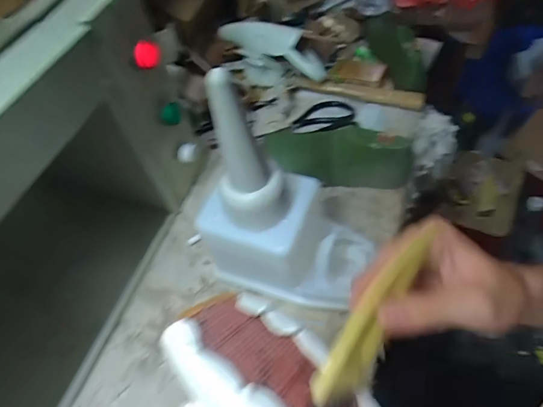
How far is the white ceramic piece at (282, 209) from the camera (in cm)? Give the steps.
Edge pixels: (204, 78), (363, 269)
Real size ≈ 24.6 cm
Size in pixels = √((363 − 204)² + (269 − 78)²) = 249 px
Focal length ≈ 370 px
Distance from the camera = focal length × real size ÷ size in pixels = 370 × 24.6 ÷ 249 = 36.6 cm
